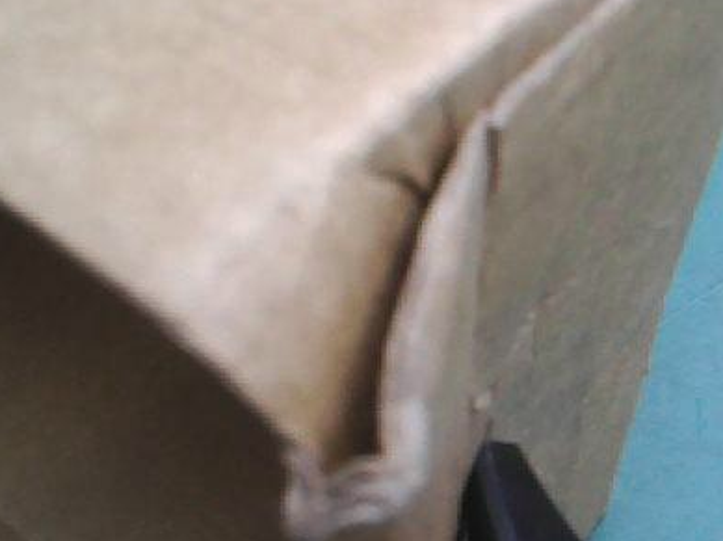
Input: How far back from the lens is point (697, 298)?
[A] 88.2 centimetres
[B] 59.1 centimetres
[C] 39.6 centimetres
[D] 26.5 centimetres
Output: D
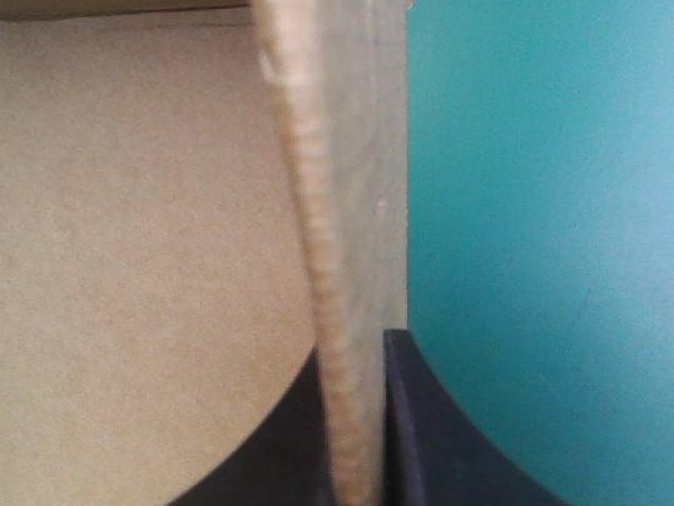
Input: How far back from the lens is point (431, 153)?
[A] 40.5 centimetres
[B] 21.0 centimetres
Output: A
